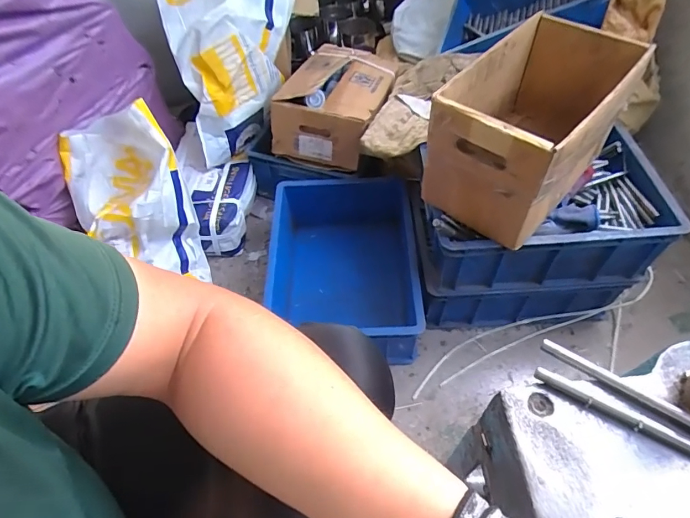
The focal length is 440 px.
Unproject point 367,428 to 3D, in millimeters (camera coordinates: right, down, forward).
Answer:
(15, 110, 285)

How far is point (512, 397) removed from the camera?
1.299 ft

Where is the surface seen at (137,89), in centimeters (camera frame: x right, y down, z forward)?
(-48.2, -39.4, 101.5)

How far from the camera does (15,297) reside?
0.226m

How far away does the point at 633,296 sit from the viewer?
820 mm

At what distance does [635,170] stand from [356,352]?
2.345ft

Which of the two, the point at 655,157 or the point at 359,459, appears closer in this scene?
the point at 359,459

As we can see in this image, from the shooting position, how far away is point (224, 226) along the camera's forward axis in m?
0.992

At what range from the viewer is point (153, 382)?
324 millimetres

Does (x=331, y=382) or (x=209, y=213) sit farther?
(x=209, y=213)

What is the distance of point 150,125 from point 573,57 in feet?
2.467

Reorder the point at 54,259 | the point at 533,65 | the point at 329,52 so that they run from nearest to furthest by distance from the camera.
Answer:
the point at 54,259 < the point at 533,65 < the point at 329,52

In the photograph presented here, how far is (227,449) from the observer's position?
0.311 meters

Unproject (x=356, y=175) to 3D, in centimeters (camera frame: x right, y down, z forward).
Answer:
(2.7, -19.1, 99.2)

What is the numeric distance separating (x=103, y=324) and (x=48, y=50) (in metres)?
0.771

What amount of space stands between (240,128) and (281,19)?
0.867ft

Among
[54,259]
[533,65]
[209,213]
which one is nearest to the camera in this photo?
[54,259]

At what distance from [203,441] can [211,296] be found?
108 millimetres

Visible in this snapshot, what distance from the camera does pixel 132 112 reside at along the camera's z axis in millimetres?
801

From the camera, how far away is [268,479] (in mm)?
298

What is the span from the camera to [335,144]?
38.10 inches

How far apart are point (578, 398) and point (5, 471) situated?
41.6 centimetres
